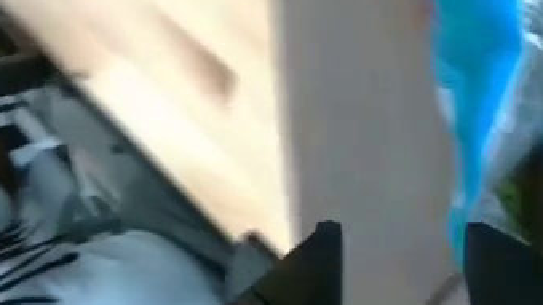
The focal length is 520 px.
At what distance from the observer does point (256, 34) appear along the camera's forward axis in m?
0.22

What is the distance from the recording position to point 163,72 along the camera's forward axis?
0.28 meters

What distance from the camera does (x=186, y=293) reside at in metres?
0.69

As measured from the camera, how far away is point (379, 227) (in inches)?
8.37

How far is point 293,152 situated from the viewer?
23.4 centimetres

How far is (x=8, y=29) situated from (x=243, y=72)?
0.20 m

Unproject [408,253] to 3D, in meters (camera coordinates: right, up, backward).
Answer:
(0.057, -0.042, -0.207)

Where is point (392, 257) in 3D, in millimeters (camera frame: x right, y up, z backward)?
(52, -45, -214)

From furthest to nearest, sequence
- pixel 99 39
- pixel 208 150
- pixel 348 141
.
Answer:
pixel 99 39
pixel 208 150
pixel 348 141

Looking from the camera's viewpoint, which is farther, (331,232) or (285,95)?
(285,95)

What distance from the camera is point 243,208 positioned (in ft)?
0.90

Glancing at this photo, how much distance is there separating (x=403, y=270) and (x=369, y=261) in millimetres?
17

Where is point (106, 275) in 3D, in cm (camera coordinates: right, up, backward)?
(-19.9, -15.2, -67.1)

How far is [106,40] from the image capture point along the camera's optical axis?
1.010 feet

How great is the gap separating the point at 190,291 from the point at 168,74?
0.47 m

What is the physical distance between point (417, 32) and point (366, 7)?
0.02 meters

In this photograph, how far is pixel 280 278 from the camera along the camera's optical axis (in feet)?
0.25

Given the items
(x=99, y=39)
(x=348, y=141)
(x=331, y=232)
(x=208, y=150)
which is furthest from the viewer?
(x=99, y=39)

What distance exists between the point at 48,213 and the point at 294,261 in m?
0.85

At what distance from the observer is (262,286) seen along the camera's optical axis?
0.07 m

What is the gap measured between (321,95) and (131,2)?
4.91 inches

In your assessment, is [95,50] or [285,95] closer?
[285,95]

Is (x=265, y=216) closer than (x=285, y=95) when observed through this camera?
No
